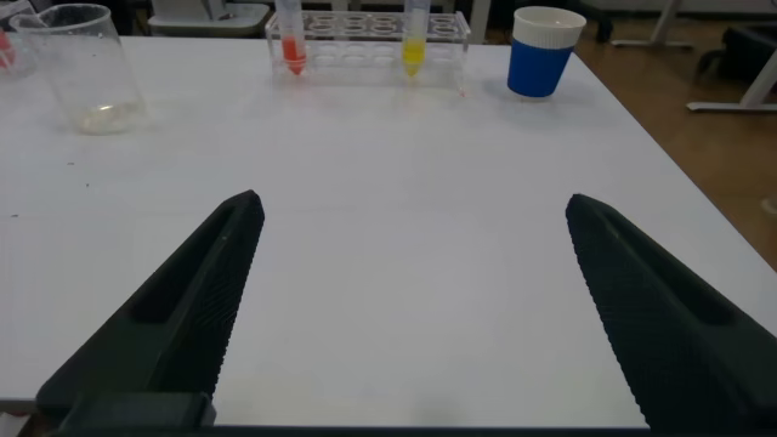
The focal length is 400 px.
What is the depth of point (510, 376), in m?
0.236
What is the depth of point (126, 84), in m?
0.413
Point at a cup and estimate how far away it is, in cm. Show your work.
Location: (554, 29)
Opposite edges: (511, 49), (569, 55)
Apparent size = sqrt((569 - 511)**2 + (55 - 49)**2) = 58 px
Physical size ~ 6.5 cm
Distance from the camera = focal length * physical size / apparent size = 400 * 6.5 / 58 = 44.8 cm
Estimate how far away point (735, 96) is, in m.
2.156
